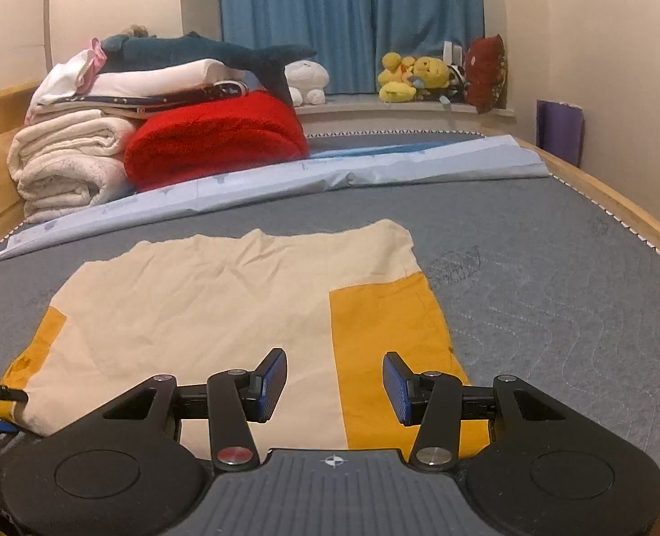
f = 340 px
In this photo, does the grey mattress @ (541, 264) lie less than 300 mm from the point the shot was taken from?
(A) Yes
(B) No
(B)
What's the z-distance of the spot at (71, 433) from the camera?
(A) 51 mm
(B) 74 mm
(A)
Which one is farther, camera-wise: the spot at (134, 402) or the spot at (235, 320)?
(A) the spot at (235, 320)
(B) the spot at (134, 402)
(A)
What's the distance from my viewpoint to the spot at (109, 126)?
(A) 1517 mm
(B) 2629 mm
(C) 505 mm
(D) 876 mm
(D)
distance the grey mattress @ (541, 264) and the spot at (288, 124)
(A) 1605 mm
(B) 390 mm
(C) 792 mm
(C)
which of the spot at (329, 1) and the spot at (288, 124) does the camera see from farther away
(A) the spot at (329, 1)
(B) the spot at (288, 124)
(A)
Camera distance of the spot at (406, 116)?
(A) 2294 mm
(B) 6536 mm
(C) 1359 mm
(D) 3873 mm
(C)
